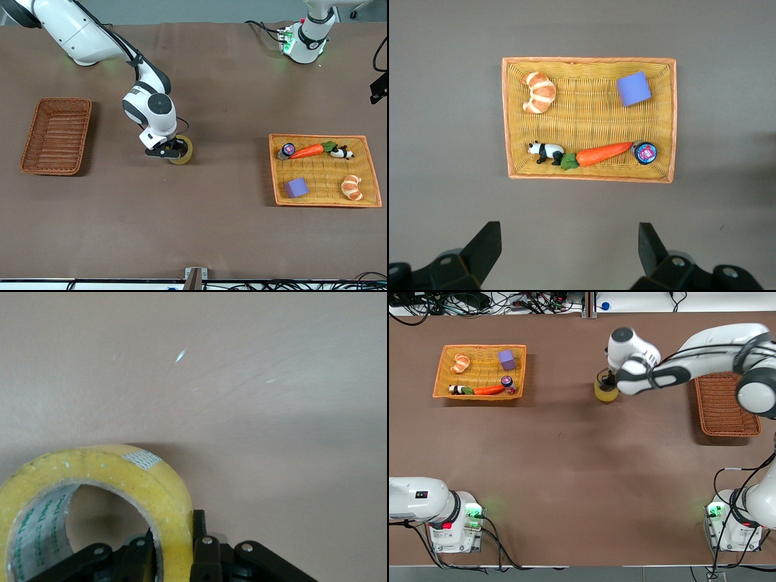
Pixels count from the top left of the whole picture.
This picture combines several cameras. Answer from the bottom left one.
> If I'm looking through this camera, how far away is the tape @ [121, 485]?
approx. 11.0 cm
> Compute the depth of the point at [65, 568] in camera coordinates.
approx. 9.7 cm
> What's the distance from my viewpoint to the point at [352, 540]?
approx. 18.9 cm
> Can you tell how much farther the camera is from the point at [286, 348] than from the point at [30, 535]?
approx. 5.1 cm
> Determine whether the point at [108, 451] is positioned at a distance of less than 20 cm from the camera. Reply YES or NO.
YES
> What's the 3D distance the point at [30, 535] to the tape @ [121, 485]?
approx. 6.5 cm
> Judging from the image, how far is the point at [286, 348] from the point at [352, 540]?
approx. 16.4 cm
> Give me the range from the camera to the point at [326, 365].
approx. 17.9 cm
